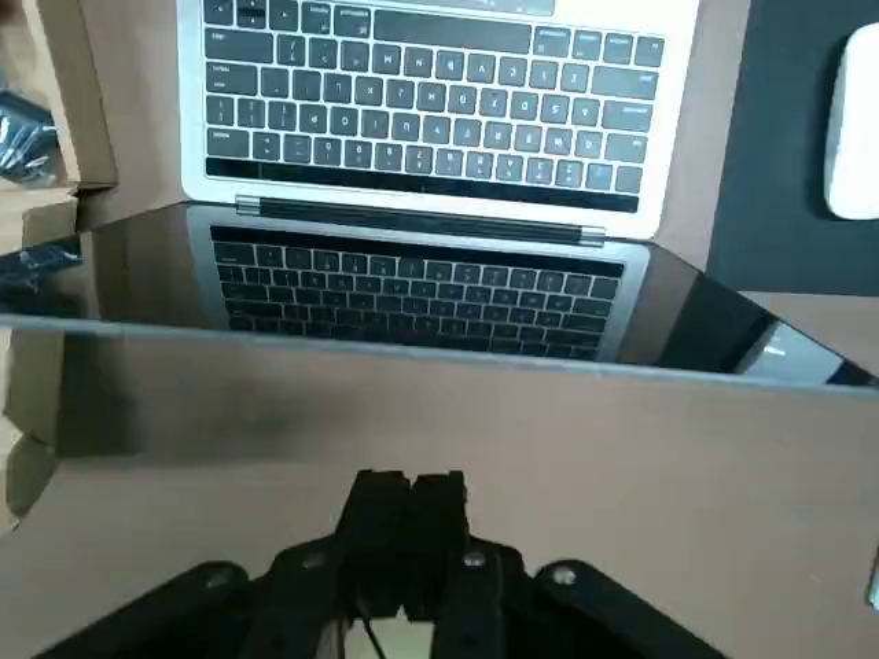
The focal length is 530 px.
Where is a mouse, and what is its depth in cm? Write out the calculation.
Position in the image: (853, 131)
Edge pixels: (851, 37), (851, 218)
Apparent span = 218 − 37 = 181 px
Physical span ≈ 10.5 cm
Distance = focal length × physical span / apparent span = 530 × 10.5 / 181 = 30.7 cm
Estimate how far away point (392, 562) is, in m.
0.109
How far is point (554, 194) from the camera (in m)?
0.337
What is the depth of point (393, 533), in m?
0.114
